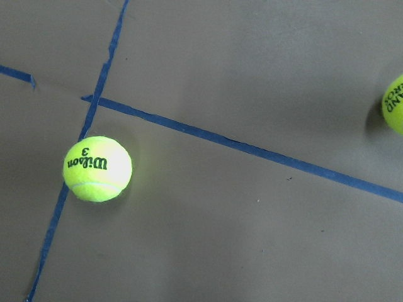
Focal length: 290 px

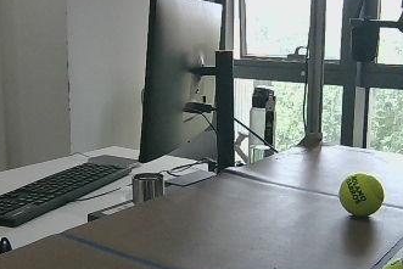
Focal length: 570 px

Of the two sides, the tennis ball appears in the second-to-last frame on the left.
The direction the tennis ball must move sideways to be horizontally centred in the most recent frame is left.
